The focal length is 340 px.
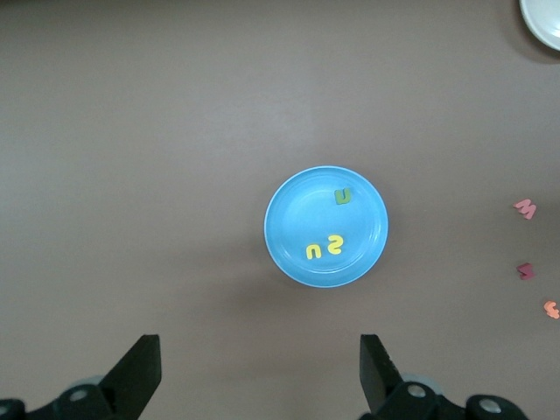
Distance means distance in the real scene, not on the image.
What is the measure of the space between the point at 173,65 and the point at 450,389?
730mm

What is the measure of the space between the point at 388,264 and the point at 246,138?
0.318m

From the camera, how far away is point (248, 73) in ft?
1.745

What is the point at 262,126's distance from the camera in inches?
21.36

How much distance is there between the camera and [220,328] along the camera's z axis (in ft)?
1.919

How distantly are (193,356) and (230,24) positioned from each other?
0.553 meters

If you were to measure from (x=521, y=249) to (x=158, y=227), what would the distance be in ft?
2.018

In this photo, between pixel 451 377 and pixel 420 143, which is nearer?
pixel 420 143

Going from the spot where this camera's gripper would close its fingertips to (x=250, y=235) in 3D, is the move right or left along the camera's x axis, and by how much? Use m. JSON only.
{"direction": "left", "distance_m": 0.043}

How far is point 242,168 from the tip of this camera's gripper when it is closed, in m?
0.413

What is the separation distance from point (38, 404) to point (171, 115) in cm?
56.1

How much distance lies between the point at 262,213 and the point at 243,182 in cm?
6.0

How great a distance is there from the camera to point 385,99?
0.540 m

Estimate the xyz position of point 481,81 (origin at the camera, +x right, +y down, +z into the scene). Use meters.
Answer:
(0.319, -0.212, 0.539)

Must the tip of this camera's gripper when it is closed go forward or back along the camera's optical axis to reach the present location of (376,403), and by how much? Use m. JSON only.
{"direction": "back", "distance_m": 0.042}

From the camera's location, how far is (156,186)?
552mm

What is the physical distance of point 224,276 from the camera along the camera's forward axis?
0.574 m

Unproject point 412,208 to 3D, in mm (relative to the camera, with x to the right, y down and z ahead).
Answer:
(216, -9, 564)

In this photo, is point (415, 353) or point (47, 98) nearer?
point (47, 98)

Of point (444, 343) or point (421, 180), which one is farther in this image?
point (444, 343)

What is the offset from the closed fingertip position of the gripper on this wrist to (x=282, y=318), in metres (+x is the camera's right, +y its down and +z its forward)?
(0.009, 0.117, 0.420)

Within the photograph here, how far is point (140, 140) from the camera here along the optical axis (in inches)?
21.35

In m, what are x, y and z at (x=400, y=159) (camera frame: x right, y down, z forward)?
(0.192, -0.089, 0.553)

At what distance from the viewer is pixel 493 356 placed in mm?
600

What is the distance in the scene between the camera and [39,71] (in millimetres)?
526
